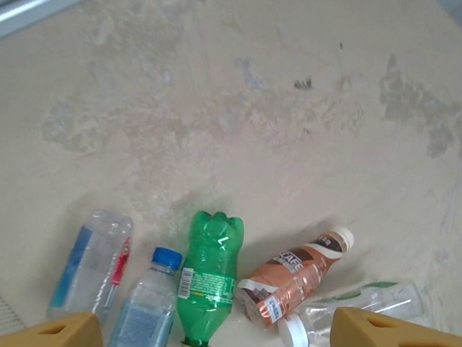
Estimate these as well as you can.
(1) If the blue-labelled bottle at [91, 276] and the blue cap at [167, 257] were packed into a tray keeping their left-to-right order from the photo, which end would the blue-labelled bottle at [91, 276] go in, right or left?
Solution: Left
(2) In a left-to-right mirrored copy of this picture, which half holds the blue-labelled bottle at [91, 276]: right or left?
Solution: Right
